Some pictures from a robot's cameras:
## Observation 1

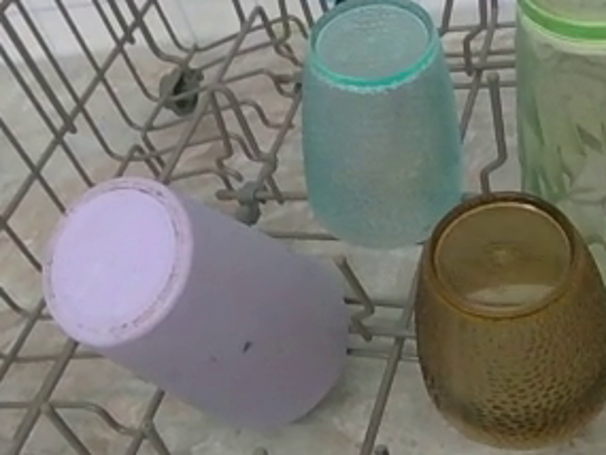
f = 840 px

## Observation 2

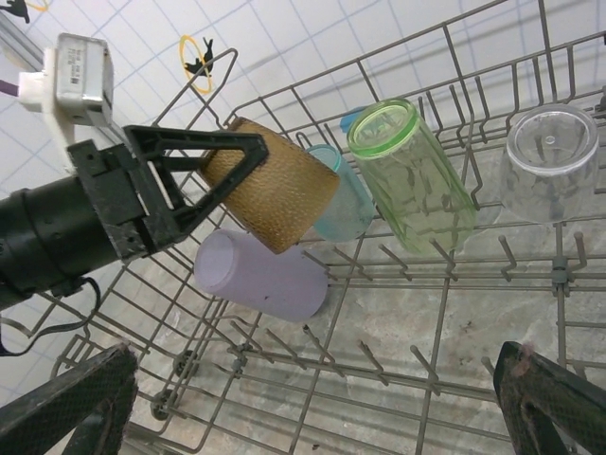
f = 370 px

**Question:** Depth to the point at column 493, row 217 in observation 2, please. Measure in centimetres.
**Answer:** 40.2

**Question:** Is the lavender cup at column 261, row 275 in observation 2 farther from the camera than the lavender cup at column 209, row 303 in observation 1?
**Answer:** Yep.

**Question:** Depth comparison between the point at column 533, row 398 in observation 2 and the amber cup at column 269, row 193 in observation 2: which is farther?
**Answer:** amber cup at column 269, row 193 in observation 2

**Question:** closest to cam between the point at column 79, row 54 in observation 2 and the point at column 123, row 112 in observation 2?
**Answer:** point at column 79, row 54 in observation 2

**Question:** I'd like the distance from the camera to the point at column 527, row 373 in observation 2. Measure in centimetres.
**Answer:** 8.0

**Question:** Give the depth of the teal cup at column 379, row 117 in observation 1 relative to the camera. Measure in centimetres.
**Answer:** 34.3

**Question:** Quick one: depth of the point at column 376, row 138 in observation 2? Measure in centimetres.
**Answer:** 29.4

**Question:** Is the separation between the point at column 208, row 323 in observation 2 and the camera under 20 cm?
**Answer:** Nope.

